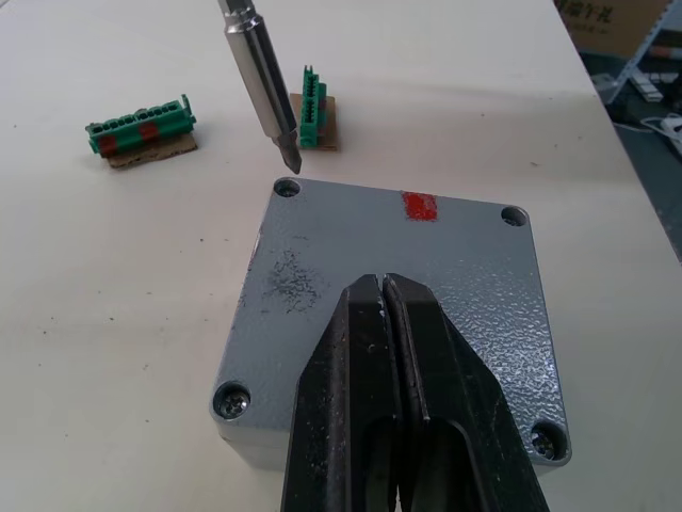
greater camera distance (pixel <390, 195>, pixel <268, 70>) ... pixel <390, 195>
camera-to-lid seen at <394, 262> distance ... 111 millimetres
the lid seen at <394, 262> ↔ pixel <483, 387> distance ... 50 millimetres
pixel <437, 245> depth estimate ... 116 millimetres
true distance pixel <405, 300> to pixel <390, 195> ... 46 millimetres
